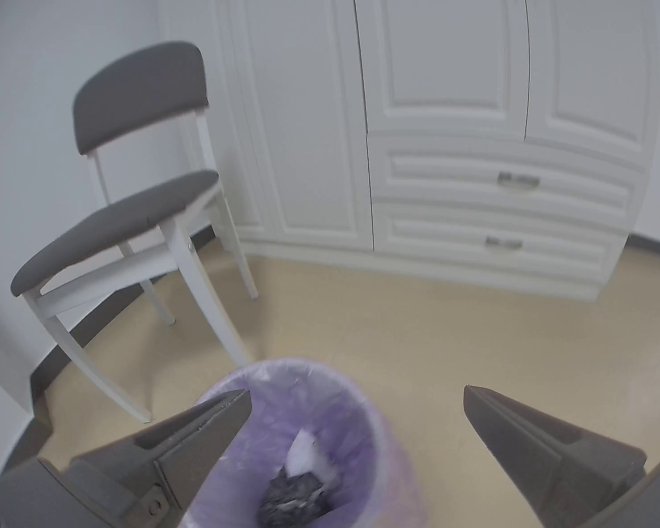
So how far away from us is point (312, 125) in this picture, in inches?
Roughly 24.4 in from the viewpoint.
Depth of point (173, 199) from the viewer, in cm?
26.3 cm from the camera.
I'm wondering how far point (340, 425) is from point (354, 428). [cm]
About 3.3 cm apart.
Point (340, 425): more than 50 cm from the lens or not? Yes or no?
No
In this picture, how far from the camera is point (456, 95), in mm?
It's 427 mm away.
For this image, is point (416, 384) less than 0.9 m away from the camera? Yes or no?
Yes
